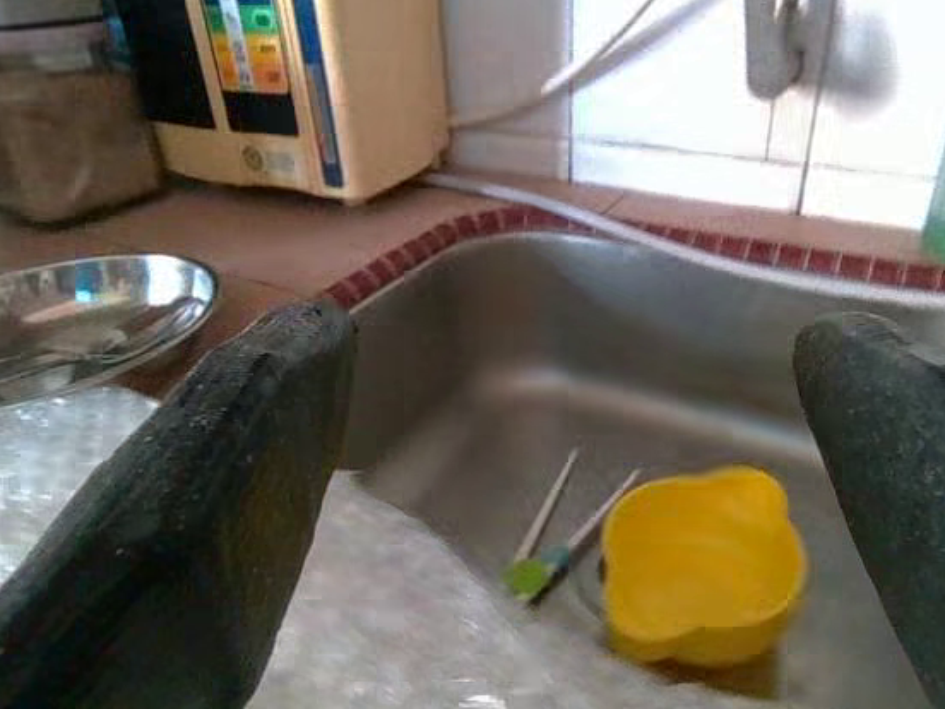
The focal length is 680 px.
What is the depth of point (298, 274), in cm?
46.2
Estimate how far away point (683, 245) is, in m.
0.490
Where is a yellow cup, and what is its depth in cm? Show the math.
Location: (702, 564)
Edges: (604, 571), (807, 565)
Size in pixels = √((807 - 604)² + (571 - 565)²) = 203 px
Physical size ≈ 11.1 cm
Distance from the camera = focal length × physical size / size in pixels = 680 × 11.1 / 203 = 37.2 cm
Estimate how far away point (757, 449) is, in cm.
50.1
